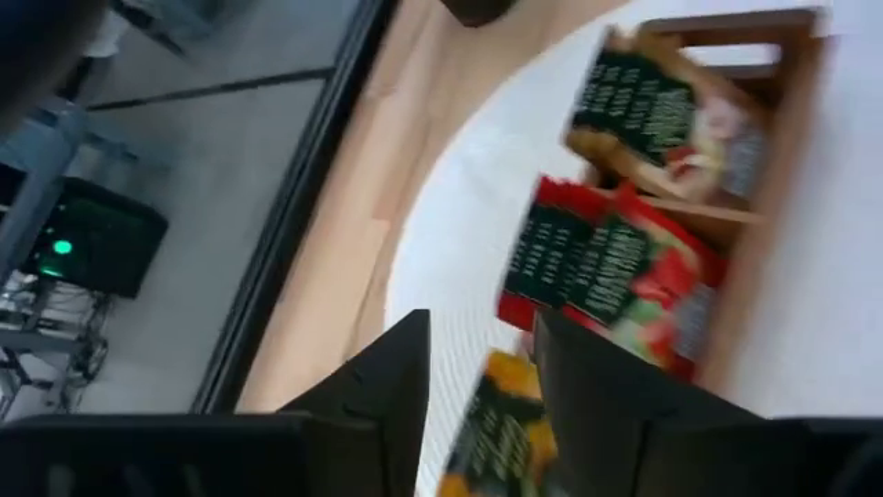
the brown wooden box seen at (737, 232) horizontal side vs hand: right
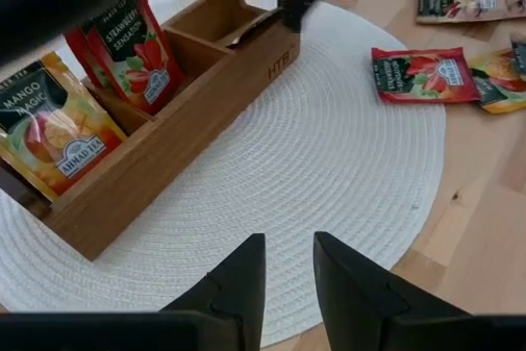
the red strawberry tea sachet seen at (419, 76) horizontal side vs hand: right
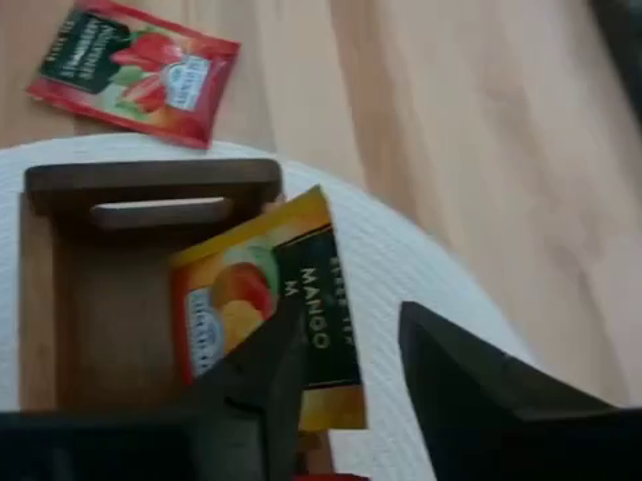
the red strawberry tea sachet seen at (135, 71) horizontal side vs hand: left
